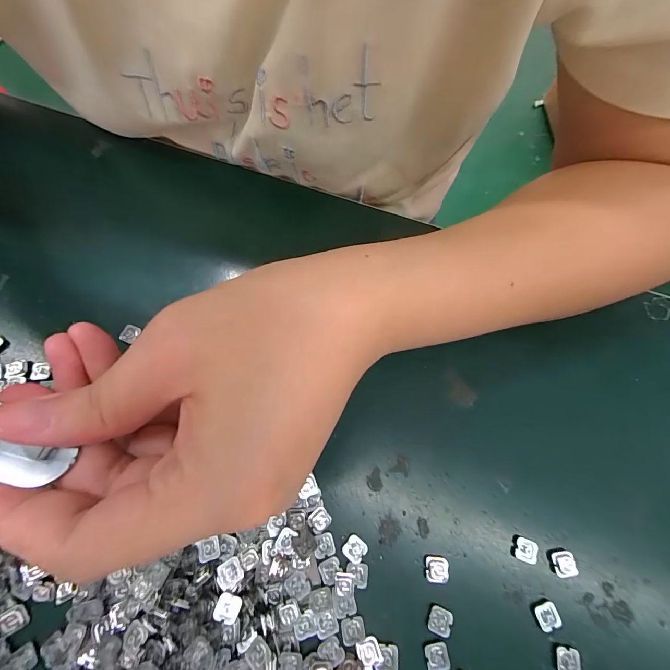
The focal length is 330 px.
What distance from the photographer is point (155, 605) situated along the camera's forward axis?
0.143 metres

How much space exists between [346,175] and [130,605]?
252mm

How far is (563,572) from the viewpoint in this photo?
15.2 centimetres

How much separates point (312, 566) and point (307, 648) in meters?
0.031

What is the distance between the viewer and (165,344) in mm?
86

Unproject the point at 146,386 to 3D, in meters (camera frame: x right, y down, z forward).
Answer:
(-0.053, 0.014, 0.092)

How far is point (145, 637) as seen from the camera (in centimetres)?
13.8

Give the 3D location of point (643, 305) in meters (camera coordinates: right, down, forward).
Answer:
(0.189, -0.018, 0.201)

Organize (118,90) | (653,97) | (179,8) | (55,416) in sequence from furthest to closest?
(118,90)
(179,8)
(653,97)
(55,416)

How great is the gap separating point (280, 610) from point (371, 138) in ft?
0.778

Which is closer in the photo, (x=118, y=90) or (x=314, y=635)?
(x=314, y=635)

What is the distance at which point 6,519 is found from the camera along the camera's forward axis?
8.0cm

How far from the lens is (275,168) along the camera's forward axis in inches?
8.80

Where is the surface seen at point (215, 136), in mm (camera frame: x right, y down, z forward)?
(-80, -134, 221)

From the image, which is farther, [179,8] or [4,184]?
[4,184]

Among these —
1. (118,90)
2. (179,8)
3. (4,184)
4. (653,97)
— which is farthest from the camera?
(4,184)

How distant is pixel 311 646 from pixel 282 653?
0.013 meters

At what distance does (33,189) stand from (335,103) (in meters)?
0.218

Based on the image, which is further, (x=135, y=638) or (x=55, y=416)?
(x=135, y=638)

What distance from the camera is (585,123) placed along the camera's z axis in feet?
0.573

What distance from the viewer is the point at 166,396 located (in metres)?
0.093

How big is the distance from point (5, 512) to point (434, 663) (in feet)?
0.562

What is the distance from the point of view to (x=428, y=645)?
14.7 cm
